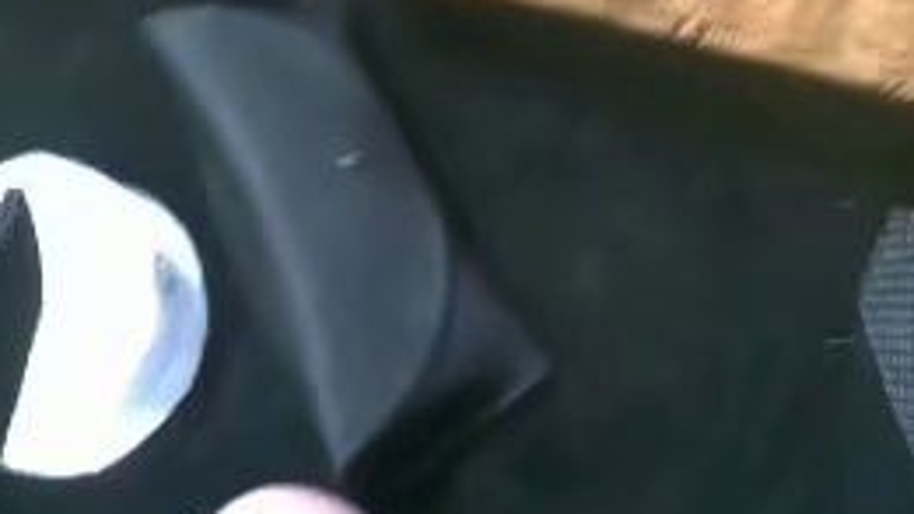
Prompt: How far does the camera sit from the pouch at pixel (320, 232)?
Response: 34.7 centimeters

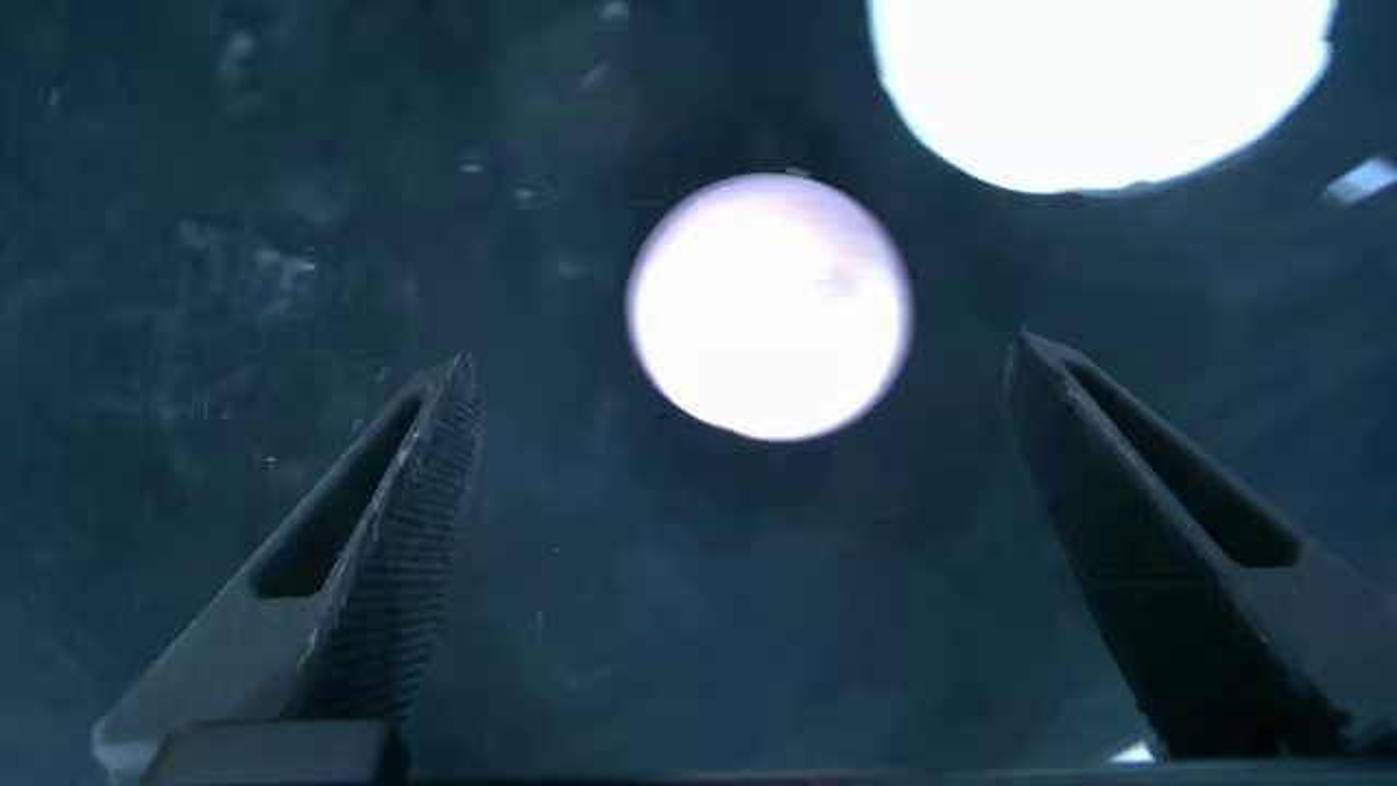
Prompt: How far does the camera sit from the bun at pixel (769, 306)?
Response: 16.8 centimeters

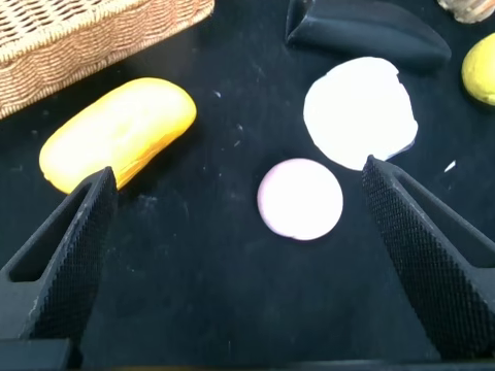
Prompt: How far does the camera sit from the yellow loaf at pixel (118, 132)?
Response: 22.5 centimeters

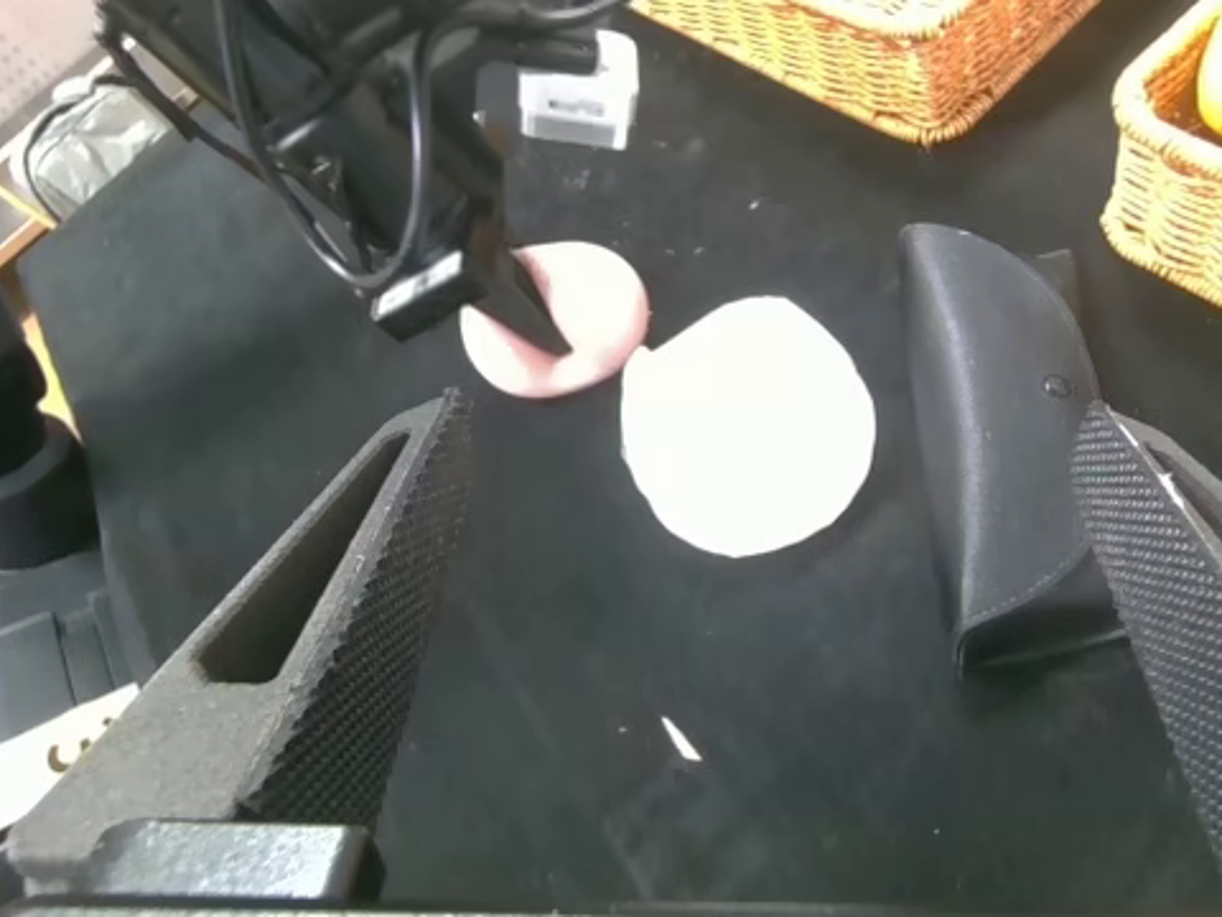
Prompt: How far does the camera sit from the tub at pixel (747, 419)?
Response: 33.1 centimeters

